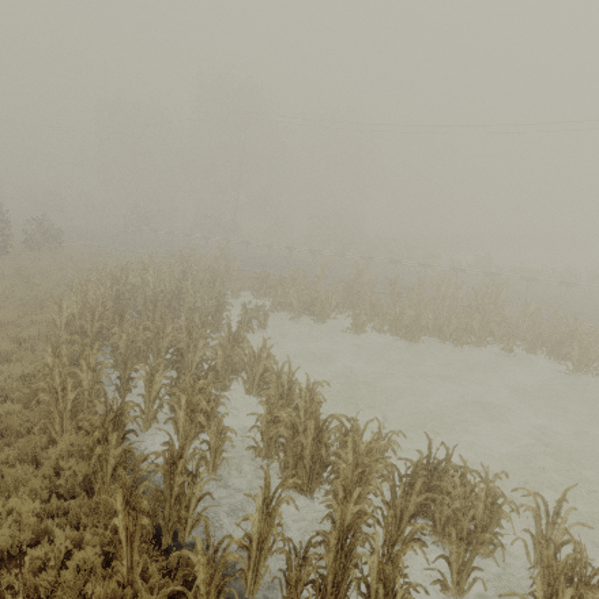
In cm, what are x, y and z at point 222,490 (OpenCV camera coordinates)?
(-141, 345, 776)

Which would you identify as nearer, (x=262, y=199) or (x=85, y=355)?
(x=85, y=355)

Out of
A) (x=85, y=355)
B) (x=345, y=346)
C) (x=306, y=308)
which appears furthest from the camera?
(x=306, y=308)

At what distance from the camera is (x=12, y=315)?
13.6 metres

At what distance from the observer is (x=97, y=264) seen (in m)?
23.3

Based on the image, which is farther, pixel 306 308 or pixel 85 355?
pixel 306 308

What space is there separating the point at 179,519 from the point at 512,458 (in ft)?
26.3

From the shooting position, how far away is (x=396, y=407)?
12.6 metres

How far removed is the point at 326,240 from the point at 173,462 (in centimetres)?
3034

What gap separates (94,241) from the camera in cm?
3334

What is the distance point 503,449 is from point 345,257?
23.9m

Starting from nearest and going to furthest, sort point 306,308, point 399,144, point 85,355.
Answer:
point 85,355 < point 306,308 < point 399,144

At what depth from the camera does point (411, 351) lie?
16.9m

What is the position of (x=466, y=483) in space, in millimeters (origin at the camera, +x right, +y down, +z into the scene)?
(2549, 2855, 6985)

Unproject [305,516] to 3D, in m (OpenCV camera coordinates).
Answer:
(0.08, 3.75, 7.56)

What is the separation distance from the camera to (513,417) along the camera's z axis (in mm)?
12756

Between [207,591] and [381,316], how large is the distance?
15.2m

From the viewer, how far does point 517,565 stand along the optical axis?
7277 millimetres

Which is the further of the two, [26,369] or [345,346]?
[345,346]
